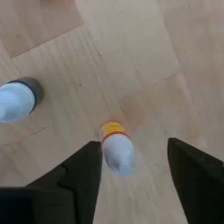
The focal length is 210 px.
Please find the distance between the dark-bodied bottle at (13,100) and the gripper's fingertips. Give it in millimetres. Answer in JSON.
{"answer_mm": 62}
